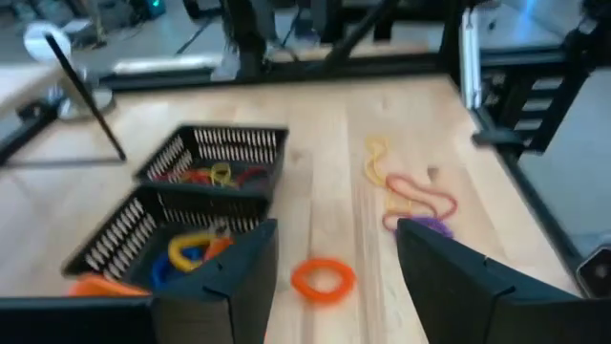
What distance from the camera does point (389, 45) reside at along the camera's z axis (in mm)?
650

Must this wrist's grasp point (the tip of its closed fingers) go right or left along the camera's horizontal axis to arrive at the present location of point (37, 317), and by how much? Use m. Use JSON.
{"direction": "left", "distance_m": 0.042}

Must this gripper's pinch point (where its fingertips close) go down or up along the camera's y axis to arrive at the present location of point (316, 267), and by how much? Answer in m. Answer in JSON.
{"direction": "down", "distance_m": 0.068}

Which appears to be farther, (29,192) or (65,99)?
(65,99)

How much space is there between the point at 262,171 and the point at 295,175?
45 mm

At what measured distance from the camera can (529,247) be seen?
0.957 ft

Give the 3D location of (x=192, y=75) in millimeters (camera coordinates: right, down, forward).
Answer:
(-236, -203, 631)

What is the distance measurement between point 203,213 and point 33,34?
44.7cm

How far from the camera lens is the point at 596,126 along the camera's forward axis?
1449 mm

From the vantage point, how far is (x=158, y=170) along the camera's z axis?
37.2 cm

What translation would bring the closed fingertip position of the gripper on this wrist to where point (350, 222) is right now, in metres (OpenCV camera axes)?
(0.036, 0.032, 0.225)

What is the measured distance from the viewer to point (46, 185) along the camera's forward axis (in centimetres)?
43.2

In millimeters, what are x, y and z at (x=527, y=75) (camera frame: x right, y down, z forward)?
(393, -177, 547)

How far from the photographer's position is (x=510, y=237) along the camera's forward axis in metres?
0.302

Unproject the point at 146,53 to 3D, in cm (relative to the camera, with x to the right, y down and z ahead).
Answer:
(-171.1, -128.4, 325.6)

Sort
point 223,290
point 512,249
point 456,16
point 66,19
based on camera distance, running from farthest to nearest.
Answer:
point 66,19
point 456,16
point 512,249
point 223,290

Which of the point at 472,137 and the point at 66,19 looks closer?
the point at 472,137

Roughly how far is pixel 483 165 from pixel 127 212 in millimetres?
411

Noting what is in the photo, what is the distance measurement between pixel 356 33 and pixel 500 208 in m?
0.361

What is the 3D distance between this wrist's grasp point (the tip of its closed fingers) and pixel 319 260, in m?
0.196

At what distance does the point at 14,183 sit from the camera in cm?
44.0

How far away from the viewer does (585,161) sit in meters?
1.265

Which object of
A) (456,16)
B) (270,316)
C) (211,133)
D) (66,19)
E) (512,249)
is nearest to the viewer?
(270,316)

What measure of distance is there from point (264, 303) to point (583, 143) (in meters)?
1.782

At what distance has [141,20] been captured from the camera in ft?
13.662

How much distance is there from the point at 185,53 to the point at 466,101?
3.287 m

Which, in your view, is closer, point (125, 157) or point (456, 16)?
point (125, 157)
